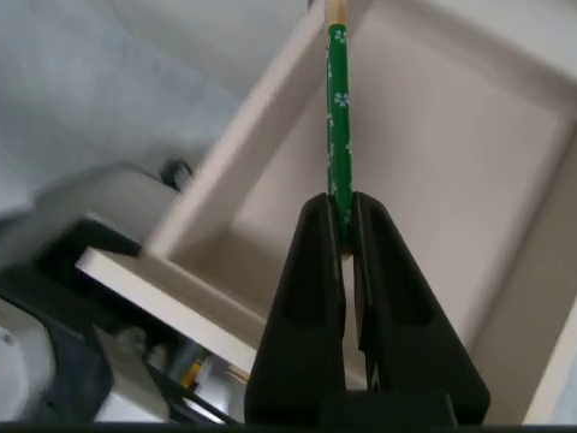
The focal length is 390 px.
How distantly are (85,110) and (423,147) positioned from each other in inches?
30.11

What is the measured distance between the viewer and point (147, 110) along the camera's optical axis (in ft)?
2.906

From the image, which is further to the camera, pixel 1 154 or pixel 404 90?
pixel 1 154

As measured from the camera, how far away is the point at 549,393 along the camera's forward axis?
29.6 centimetres

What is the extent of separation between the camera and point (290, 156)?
49.1 centimetres

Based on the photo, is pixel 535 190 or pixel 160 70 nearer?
pixel 535 190

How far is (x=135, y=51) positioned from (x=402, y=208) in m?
0.727

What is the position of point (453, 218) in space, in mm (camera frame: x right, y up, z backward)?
(201, -2, -466)

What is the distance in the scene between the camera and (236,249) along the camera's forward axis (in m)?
0.472

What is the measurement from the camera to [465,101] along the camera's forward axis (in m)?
0.477

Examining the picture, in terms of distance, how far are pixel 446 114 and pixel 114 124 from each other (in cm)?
71.6

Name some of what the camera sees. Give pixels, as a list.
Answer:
- chopstick (340, 92)

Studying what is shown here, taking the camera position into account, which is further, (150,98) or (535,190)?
(150,98)

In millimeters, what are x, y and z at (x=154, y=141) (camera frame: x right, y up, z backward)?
(-292, 164, -879)

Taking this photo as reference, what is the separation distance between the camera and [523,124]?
46.5cm

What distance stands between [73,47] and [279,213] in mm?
746

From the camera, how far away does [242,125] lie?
1.218ft

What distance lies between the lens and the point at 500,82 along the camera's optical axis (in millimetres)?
466
